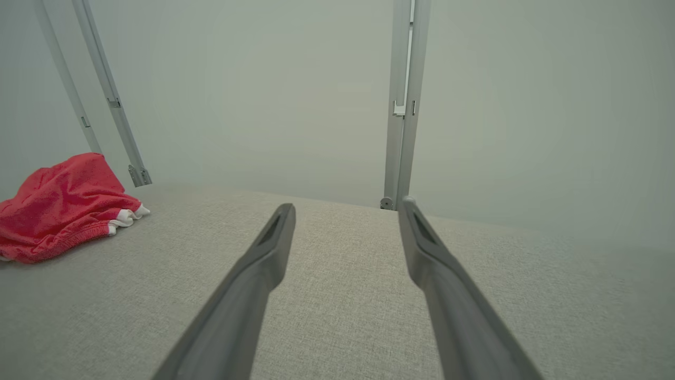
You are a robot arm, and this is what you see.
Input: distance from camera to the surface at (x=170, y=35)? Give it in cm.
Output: 74.5 centimeters
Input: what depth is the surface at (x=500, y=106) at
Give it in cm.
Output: 57.0 centimeters
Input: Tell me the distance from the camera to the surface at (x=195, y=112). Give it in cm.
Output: 83.5 centimeters
